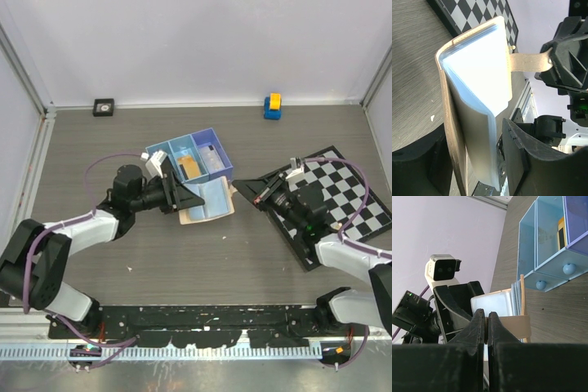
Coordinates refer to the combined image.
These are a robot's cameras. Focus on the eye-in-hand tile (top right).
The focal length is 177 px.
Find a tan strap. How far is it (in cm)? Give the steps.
Position in the image: (527, 62)
Edge pixels: (508, 65), (550, 59)
Size in pixels = sqrt((550 - 508)^2 + (65 - 59)^2) = 42 px
True size ≈ 4.3 cm
Distance from the camera = focal length * true size / size in pixels = 177 * 4.3 / 42 = 18.1 cm
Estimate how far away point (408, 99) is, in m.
0.25
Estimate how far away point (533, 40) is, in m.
0.68
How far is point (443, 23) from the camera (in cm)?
31.9
